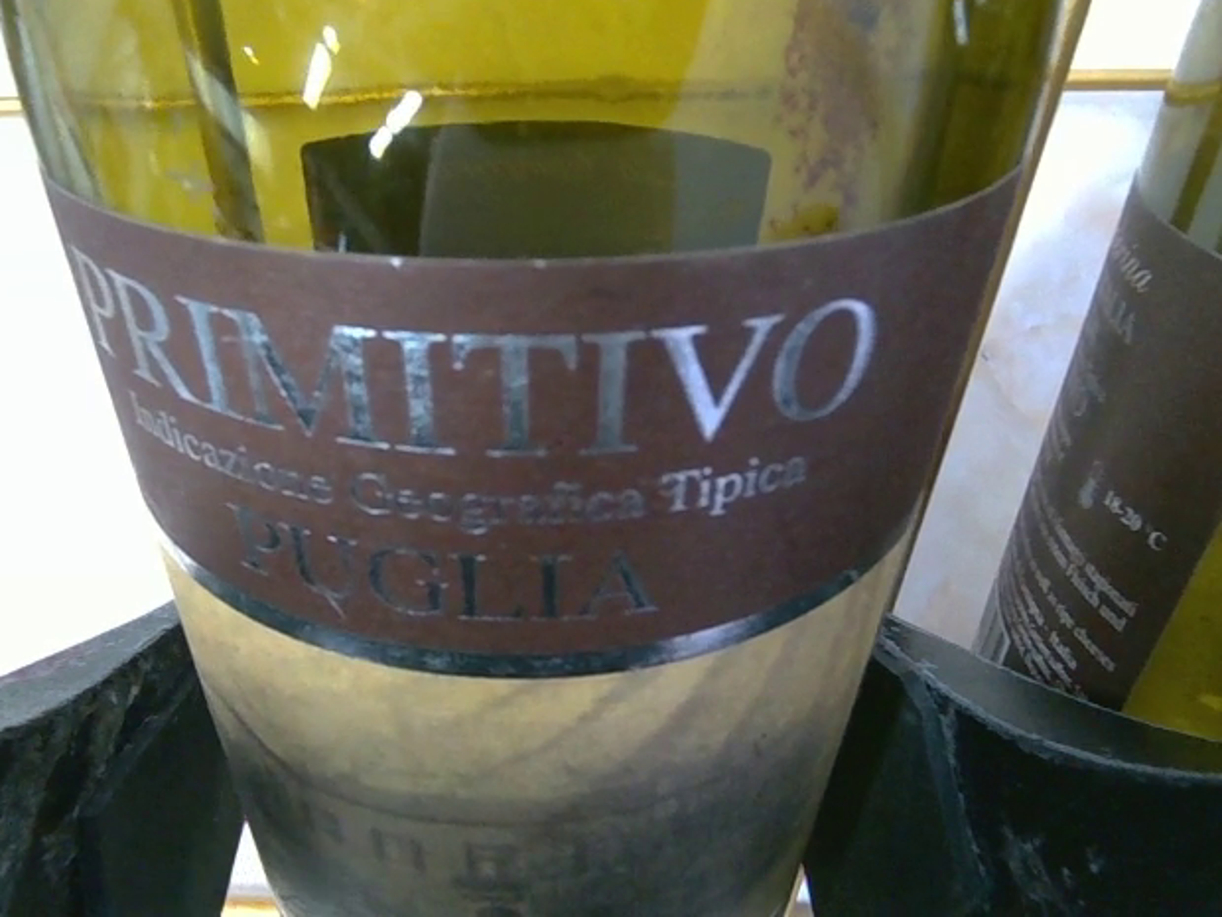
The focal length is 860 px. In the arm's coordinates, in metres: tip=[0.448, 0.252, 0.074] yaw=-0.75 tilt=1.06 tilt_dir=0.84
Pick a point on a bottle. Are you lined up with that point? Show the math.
Bottle: at (535, 237)
Where the gripper would land if lowered vertically: (522, 567)
Gap right in the image ≈ 0.005 m
Gap up in the image ≈ 0.012 m
Image right, in the arm's axes = (cos(yaw), sin(yaw)) = (cos(-0.75), sin(-0.75)) = (0.732, -0.682)
Image up, in the arm's axes = (-sin(yaw), cos(yaw)) = (0.682, 0.732)
Move = gap right × image right + gap up × image up = 0.005 × (0.732, -0.682) + 0.012 × (0.682, 0.732) = (0.012, 0.005) m
Target = tip + move = (0.448, 0.252) + (0.012, 0.005) = (0.460, 0.257) m
Distance to move = √(0.012² + 0.005²) = 0.013 m
Lined up (within 0.02 m)? 0.013 < 0.02, so yes
